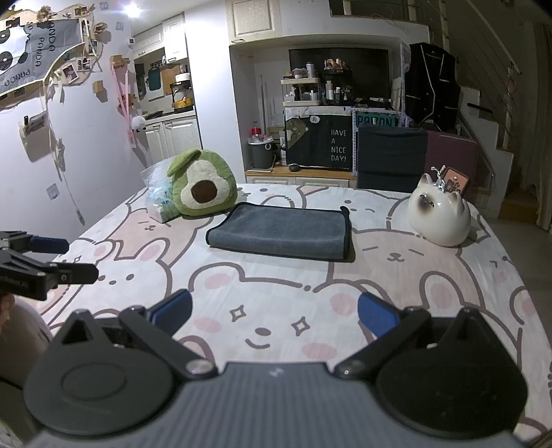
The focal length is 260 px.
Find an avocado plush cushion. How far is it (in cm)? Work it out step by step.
Location: (204, 184)
Edges: (172, 188), (232, 174)
Apparent size = sqrt((232 - 172)^2 + (188 - 174)^2) = 62 px
Real size ≈ 17.0 cm
Depth = focal length * real size / apparent size = 260 * 17.0 / 62 = 71.3 cm
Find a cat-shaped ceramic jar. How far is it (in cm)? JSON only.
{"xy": [440, 215], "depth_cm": 45.9}
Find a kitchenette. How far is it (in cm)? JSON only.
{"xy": [173, 114], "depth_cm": 232.3}
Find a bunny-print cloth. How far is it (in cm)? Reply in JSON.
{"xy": [276, 303], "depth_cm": 40.8}
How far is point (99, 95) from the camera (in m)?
0.876
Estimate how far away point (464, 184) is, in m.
0.446
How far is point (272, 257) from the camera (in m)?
0.510
